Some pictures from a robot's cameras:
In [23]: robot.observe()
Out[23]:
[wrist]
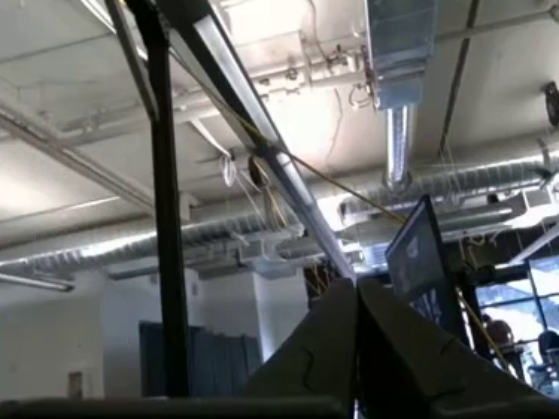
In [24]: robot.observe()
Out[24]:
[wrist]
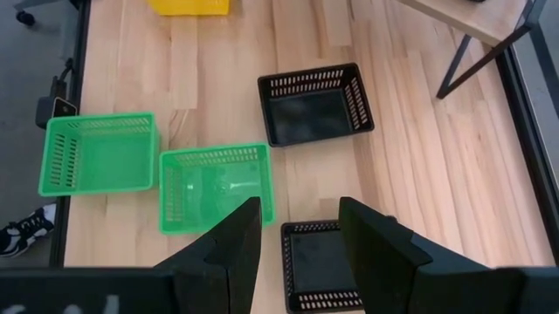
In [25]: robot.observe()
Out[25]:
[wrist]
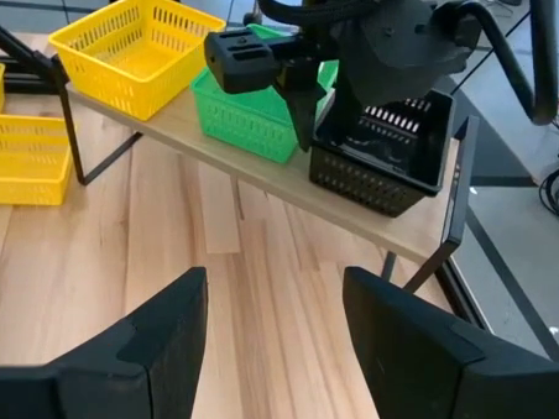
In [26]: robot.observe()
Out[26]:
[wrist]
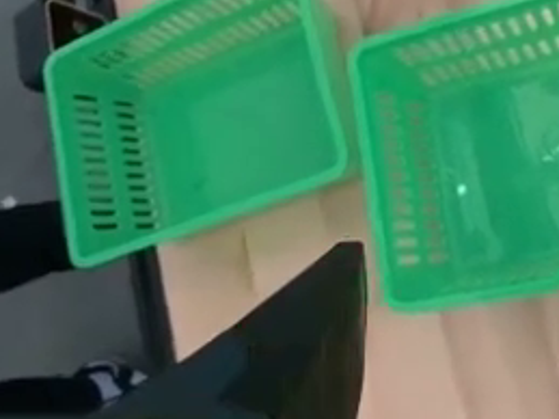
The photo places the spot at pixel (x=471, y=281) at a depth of 0.9ft.
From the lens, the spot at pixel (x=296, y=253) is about 1.2ft away.
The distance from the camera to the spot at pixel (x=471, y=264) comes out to 1.0ft.
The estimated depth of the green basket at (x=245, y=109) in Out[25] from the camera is 1.1ft.
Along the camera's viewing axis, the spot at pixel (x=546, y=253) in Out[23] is 16.0ft out.
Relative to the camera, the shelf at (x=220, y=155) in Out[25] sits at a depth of 1.3ft.
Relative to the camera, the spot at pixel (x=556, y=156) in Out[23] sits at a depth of 12.6ft.
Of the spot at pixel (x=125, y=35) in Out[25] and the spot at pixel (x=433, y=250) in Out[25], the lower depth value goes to the spot at pixel (x=433, y=250) in Out[25].
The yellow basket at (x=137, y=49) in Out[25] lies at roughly 1.5ft from the camera.
